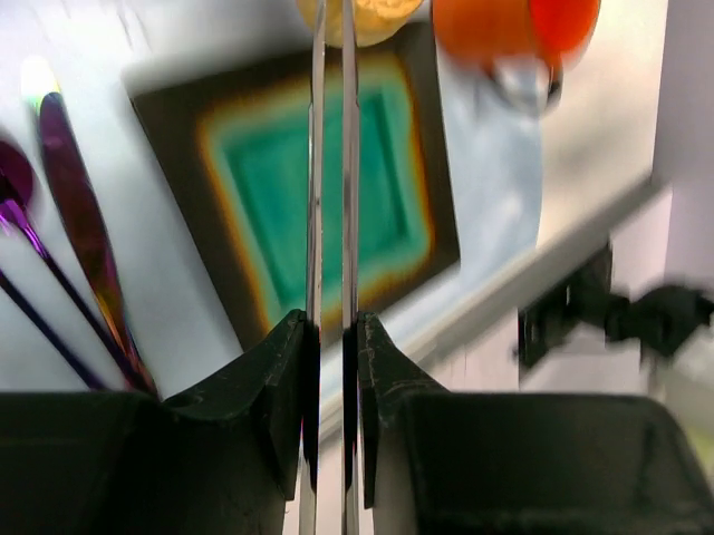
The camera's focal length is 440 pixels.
Which way is the orange cup near [480, 32], left or right of the gripper jaws?
Right
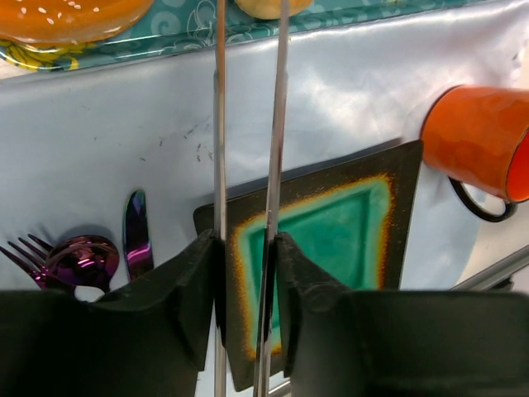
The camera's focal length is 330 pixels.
Which way is the orange cup near [474, 136], left or right of the gripper jaws?
Right
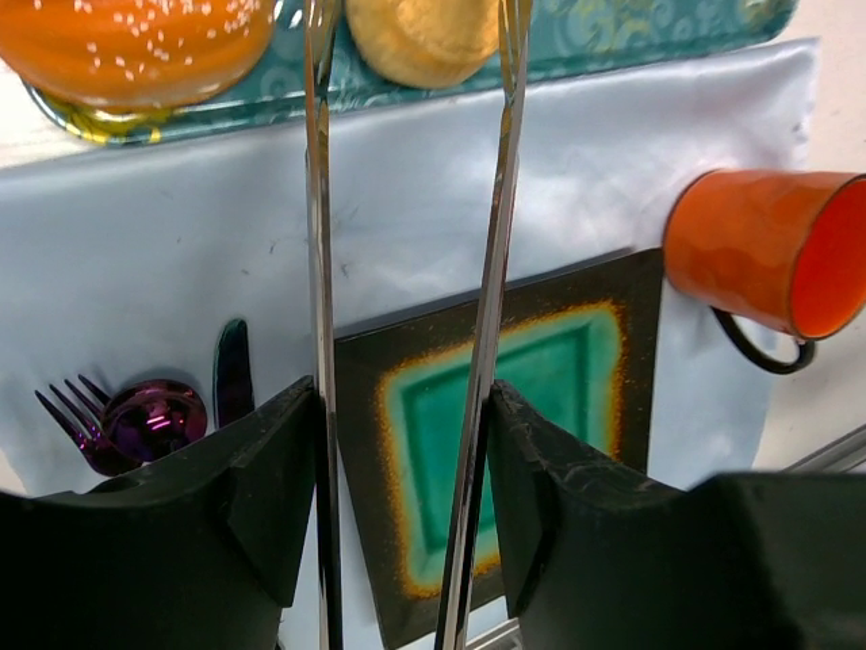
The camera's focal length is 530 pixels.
Which way is the orange cup, left or right of the gripper jaws?
Right
